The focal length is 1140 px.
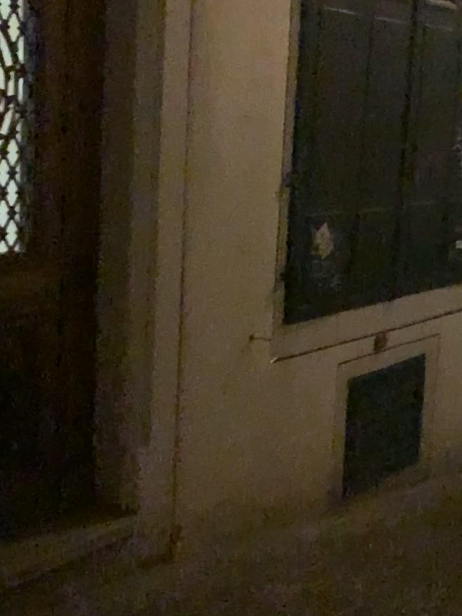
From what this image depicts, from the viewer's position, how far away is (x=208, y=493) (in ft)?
16.1

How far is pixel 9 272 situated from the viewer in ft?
13.6

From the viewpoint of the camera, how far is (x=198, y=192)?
4.58 metres

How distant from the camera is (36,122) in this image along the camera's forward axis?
13.6 ft

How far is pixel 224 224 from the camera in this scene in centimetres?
473

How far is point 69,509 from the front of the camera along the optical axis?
4454 millimetres
